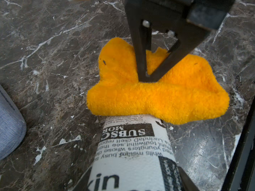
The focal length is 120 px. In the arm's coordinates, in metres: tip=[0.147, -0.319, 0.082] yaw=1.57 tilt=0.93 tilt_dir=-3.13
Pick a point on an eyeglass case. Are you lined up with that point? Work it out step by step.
Eyeglass case: at (132, 147)
Where the gripper would land if it went straight down: (134, 173)
Gap right in the image ~ -0.001 m
Gap up in the image ~ 0.016 m
Image right, in the arm's axes = (cos(yaw), sin(yaw)) = (cos(1.57), sin(1.57)) = (0.001, 1.000)
Image up, in the arm's axes = (-sin(yaw), cos(yaw)) = (-1.000, 0.001)
Move = gap right * image right + gap up * image up = -0.001 * (0.001, 1.000) + 0.016 * (-1.000, 0.001) = (-0.016, -0.001) m
Target = tip + move = (0.147, -0.319) + (-0.016, -0.001) = (0.131, -0.320) m
Distance to move = sqrt((-0.016)**2 + (-0.001)**2) = 0.016 m
Lined up (within 0.02 m)? 0.016 < 0.02, so yes
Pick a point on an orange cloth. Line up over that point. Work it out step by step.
Orange cloth: at (159, 98)
Where the gripper would land if it went straight down: (134, 173)
Gap right in the image ~ 0.023 m
Gap up in the image ~ 0.057 m
Image right, in the arm's axes = (cos(yaw), sin(yaw)) = (cos(1.57), sin(1.57)) = (0.001, 1.000)
Image up, in the arm's axes = (-sin(yaw), cos(yaw)) = (-1.000, 0.001)
Move = gap right * image right + gap up * image up = 0.023 * (0.001, 1.000) + 0.057 * (-1.000, 0.001) = (-0.057, 0.023) m
Target = tip + move = (0.147, -0.319) + (-0.057, 0.023) = (0.090, -0.296) m
Distance to move = sqrt((-0.057)**2 + 0.023**2) = 0.061 m
Lined up to begin with (within 0.02 m)? 0.061 >= 0.02, so no
